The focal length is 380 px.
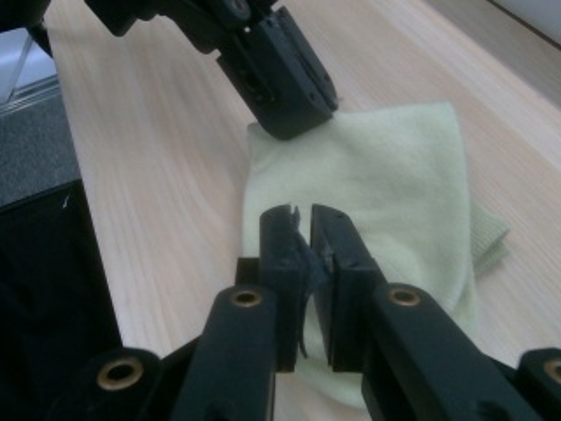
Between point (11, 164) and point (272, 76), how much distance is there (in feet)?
3.675

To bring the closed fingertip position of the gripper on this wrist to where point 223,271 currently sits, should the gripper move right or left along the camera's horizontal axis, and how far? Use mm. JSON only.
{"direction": "left", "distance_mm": 27}

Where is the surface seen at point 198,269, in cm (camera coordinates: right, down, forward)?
(-3.3, 2.3, 15.1)

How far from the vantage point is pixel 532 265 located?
14.6cm

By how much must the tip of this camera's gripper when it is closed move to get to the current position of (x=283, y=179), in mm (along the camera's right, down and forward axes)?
(-4, -18, 30)

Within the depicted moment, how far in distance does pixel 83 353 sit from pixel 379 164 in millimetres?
193

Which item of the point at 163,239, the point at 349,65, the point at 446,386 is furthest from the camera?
the point at 349,65

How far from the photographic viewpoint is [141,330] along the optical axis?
13.9 cm

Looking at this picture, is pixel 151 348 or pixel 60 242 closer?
pixel 151 348

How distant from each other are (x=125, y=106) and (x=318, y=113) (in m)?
0.119

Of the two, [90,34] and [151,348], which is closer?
[151,348]

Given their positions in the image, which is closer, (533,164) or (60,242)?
(533,164)

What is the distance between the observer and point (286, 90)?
0.128 m

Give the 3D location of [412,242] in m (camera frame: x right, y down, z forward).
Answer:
(0.045, 0.011, 0.131)

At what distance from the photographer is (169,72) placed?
21.2 centimetres

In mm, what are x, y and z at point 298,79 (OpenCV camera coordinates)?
(6, -43, 126)

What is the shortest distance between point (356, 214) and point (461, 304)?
45 millimetres

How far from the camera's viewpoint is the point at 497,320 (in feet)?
0.447

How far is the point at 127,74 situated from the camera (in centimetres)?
21.3

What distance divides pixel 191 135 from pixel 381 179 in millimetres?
97

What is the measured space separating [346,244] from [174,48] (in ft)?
0.637

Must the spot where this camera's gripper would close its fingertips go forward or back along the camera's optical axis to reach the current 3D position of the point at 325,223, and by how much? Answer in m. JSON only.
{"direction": "back", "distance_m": 0.028}

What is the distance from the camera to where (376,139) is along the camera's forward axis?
0.453 ft

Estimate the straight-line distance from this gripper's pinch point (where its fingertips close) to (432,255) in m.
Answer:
0.049

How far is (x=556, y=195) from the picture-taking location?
0.529 feet

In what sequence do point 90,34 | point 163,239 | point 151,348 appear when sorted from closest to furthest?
1. point 151,348
2. point 163,239
3. point 90,34

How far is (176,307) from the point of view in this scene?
0.143m
